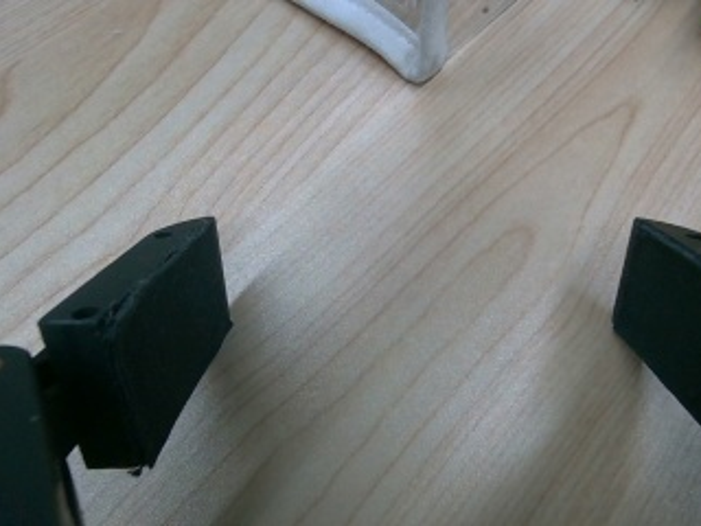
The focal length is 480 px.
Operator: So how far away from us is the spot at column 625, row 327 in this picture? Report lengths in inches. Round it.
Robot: About 4 inches
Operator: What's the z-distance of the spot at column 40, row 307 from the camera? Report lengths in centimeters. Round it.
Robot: About 11 centimeters
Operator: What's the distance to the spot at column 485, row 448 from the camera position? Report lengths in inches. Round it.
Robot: About 3 inches
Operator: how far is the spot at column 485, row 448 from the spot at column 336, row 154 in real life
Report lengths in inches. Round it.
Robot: About 3 inches
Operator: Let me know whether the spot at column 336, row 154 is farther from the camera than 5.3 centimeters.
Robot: Yep
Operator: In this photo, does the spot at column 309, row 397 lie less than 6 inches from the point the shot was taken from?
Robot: Yep
